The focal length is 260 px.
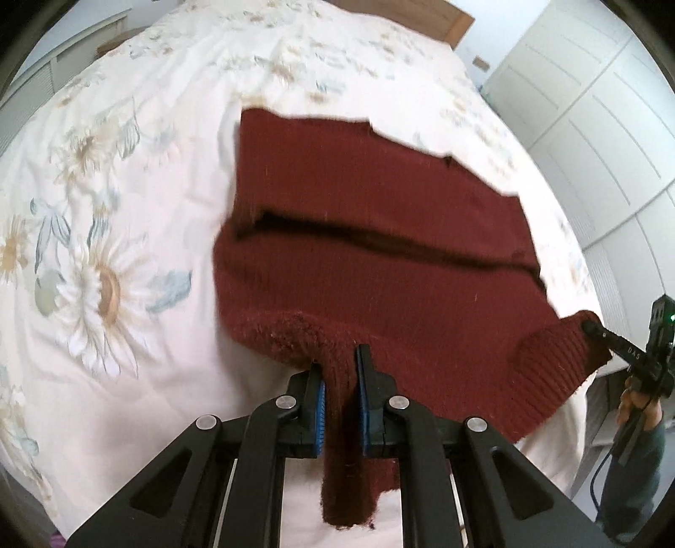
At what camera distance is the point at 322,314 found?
0.221 metres

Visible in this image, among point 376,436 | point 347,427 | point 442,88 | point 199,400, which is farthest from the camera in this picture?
point 442,88

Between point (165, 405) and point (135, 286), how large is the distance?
0.335ft

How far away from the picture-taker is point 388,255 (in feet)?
0.876

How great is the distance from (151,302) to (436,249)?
296 mm

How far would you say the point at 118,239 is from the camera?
0.177 meters

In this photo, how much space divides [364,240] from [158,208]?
0.708 feet

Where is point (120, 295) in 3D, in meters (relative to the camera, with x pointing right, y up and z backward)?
(-0.187, -0.010, -0.162)

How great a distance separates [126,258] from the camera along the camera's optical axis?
0.175 metres

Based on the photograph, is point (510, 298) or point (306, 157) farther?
point (510, 298)

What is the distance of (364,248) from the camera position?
0.260m

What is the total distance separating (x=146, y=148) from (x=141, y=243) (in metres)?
0.143

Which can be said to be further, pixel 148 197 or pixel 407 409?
pixel 148 197

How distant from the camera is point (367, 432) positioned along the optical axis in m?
0.070

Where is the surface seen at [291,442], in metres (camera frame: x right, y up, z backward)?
(-0.015, -0.047, -0.066)

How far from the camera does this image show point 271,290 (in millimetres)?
214

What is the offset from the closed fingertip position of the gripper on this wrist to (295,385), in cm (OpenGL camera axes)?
(-1.7, -0.4, 3.7)

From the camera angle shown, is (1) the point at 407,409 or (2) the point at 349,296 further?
(2) the point at 349,296

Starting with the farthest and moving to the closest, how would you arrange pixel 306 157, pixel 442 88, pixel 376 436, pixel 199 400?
pixel 442 88 → pixel 306 157 → pixel 199 400 → pixel 376 436

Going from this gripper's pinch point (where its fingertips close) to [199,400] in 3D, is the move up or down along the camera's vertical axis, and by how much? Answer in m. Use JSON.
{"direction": "down", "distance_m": 0.055}

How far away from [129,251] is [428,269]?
1.015 feet

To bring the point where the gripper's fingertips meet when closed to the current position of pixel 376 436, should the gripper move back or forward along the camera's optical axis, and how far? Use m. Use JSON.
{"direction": "back", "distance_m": 0.063}

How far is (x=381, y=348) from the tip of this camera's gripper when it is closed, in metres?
0.107

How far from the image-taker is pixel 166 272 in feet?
0.617

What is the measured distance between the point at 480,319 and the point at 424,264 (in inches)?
3.94

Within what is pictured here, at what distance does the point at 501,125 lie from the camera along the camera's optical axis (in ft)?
2.744

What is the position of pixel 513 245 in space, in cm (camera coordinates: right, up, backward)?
(28.3, 6.3, -35.4)
